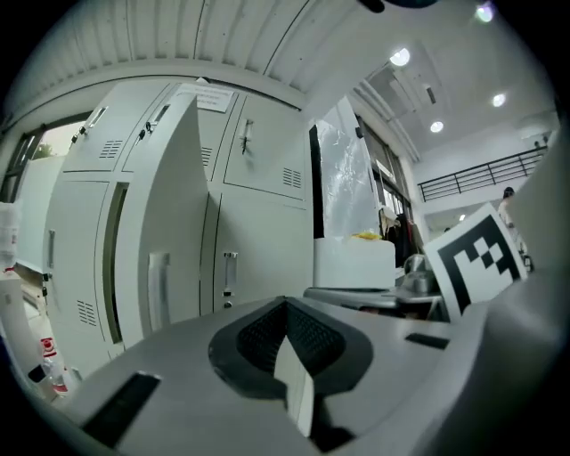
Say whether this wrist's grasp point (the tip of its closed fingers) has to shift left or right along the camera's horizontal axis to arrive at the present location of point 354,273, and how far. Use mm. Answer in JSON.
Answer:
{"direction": "right", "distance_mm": 245}

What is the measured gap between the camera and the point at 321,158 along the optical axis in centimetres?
56.3

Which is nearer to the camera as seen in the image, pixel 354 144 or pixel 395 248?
pixel 354 144

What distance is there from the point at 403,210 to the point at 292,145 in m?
4.429

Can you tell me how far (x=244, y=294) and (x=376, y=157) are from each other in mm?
4147

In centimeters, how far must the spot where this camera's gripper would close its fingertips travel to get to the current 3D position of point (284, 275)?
27.7

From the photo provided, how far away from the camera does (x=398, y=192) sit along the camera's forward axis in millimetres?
3022

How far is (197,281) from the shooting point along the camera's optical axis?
25.4cm

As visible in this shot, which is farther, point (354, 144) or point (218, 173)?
point (354, 144)

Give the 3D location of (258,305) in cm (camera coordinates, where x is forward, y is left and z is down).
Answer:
(9.2, 1.9, 5.7)

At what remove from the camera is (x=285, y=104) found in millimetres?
1109

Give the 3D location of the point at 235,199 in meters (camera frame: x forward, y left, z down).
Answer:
(0.341, 0.128, -0.082)

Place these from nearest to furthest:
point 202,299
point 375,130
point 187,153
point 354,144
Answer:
point 187,153, point 202,299, point 354,144, point 375,130

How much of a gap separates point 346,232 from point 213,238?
0.522 metres

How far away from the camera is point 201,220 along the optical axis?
0.269 meters

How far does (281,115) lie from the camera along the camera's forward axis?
1.506 feet

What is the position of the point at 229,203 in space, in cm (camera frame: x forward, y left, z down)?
(33.3, 14.2, -6.9)

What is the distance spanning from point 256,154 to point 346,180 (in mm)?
471

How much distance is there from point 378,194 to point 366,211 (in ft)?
7.755

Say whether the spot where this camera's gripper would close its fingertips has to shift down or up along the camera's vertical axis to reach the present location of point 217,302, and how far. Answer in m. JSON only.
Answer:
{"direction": "down", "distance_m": 0.123}

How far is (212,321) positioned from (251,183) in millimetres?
361

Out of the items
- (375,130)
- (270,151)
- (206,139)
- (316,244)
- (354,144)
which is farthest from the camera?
(375,130)

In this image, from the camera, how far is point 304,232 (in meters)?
0.427

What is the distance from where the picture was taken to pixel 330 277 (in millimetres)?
432

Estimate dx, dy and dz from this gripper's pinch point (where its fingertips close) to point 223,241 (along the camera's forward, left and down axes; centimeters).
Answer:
(20.4, 15.7, -2.4)

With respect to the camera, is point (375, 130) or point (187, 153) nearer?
point (187, 153)

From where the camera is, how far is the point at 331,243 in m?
0.456
